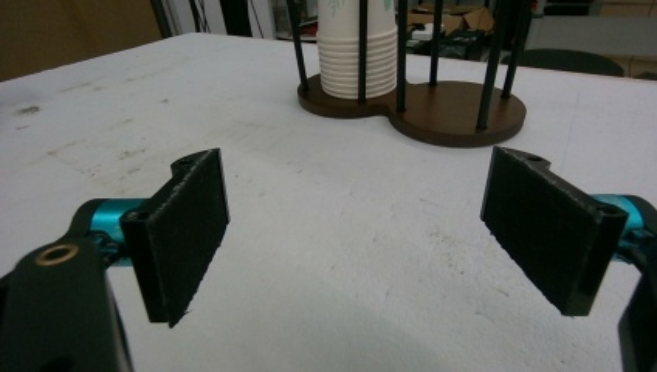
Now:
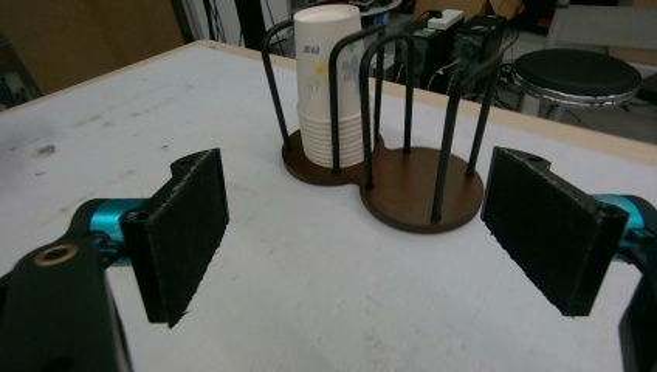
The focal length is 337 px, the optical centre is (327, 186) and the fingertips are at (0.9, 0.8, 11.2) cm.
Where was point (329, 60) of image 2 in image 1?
out of view
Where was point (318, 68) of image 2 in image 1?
out of view
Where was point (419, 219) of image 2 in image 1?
[462, 130]
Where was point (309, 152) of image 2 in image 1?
[329, 85]
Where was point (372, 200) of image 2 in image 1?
[407, 120]
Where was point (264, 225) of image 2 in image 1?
[287, 151]
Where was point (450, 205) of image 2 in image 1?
[492, 119]
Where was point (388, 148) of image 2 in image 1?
[412, 83]
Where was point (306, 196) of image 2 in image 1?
[329, 127]
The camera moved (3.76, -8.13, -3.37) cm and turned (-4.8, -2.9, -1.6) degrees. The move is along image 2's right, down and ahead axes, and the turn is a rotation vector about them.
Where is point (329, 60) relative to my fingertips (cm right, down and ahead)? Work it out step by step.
In image 1: out of view, so can't triangulate
Estimated depth ~ 24.7 cm
Right of the camera = (x - centre x) * depth / focal length = (329 - 327) * 24.7 / 337 = 0.1 cm
Down from the camera = (y - centre y) * depth / focal length = (60 - 186) * 24.7 / 337 = -9.2 cm
Offset = (right, down, depth) - fingertips = (0.1, -9.2, 24.7) - (0.9, 0.8, 11.2) = (-0.8, -10.0, 13.5) cm
Between the fingers? no
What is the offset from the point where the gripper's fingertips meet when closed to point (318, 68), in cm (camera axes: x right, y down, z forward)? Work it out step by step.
In image 1: out of view, so can't triangulate
Estimated depth ~ 26.7 cm
Right of the camera = (x - centre x) * depth / focal length = (318 - 327) * 26.7 / 337 = -0.7 cm
Down from the camera = (y - centre y) * depth / focal length = (68 - 186) * 26.7 / 337 = -9.3 cm
Offset = (right, down, depth) - fingertips = (-0.7, -9.3, 26.7) - (0.9, 0.8, 11.2) = (-1.6, -10.1, 15.5) cm
Between the fingers? no
